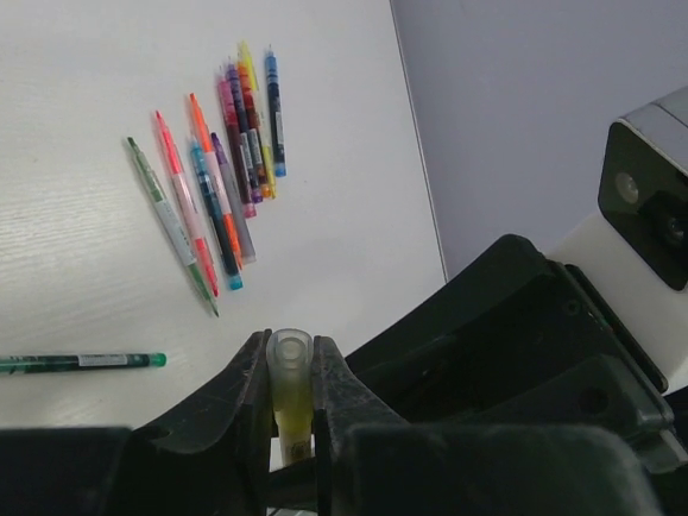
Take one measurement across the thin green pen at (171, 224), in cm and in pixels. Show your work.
Actual span ≈ 13.8 cm
Edge pixels: (128, 137), (218, 317)
Apparent span = √((218 − 128)² + (317 − 137)²) = 201 px
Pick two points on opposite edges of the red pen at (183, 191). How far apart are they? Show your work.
Actual span ≈ 13.6 cm
Edge pixels: (158, 112), (216, 295)
Apparent span = √((216 − 158)² + (295 − 112)²) = 192 px
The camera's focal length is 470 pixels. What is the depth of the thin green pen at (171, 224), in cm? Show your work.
Distance from the camera = focal length × actual span ÷ apparent span = 470 × 13.8 ÷ 201 = 32.3 cm
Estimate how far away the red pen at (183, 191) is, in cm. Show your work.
Distance from the camera = focal length × actual span ÷ apparent span = 470 × 13.6 ÷ 192 = 33.3 cm
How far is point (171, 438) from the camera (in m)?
0.069
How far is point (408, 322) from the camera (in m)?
0.167
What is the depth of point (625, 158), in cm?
13.2
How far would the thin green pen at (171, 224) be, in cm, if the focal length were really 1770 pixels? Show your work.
Distance from the camera = focal length × actual span ÷ apparent span = 1770 × 13.8 ÷ 201 = 121.5 cm
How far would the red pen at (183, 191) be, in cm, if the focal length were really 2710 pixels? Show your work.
Distance from the camera = focal length × actual span ÷ apparent span = 2710 × 13.6 ÷ 192 = 192.0 cm
